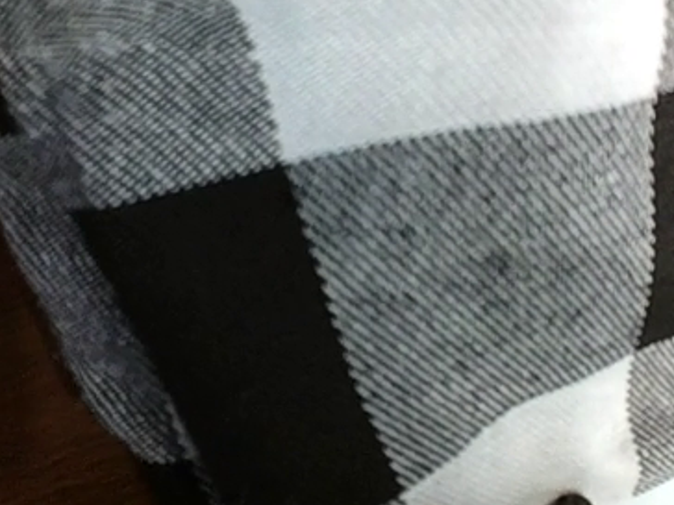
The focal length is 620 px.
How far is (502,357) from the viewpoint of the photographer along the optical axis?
6.3 cm

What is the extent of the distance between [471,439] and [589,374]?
0.056 feet

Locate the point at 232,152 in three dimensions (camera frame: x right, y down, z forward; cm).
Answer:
(-0.9, -0.8, 5.0)

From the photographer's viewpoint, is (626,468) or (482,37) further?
(626,468)

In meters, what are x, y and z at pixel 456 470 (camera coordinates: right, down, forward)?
(0.012, 0.024, 0.064)

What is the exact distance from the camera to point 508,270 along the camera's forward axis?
2.37 inches

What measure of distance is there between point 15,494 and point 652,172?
3.77 inches

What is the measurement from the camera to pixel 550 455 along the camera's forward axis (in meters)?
0.07

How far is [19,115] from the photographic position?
0.05m

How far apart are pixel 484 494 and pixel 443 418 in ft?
0.04

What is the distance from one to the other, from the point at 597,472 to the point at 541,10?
0.06 metres

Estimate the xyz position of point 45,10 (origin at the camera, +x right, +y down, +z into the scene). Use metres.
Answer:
(-0.023, -0.018, 0.041)

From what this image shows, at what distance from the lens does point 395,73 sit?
0.166 feet

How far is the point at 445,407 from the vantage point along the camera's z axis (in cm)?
6.2

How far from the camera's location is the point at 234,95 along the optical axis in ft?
0.16

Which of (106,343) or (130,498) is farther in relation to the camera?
(130,498)

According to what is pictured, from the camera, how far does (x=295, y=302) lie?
0.05 meters

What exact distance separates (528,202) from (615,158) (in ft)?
0.04

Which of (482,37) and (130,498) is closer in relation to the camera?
(482,37)

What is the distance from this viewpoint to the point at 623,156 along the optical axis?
6.0cm

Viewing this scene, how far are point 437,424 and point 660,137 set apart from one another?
0.130 feet
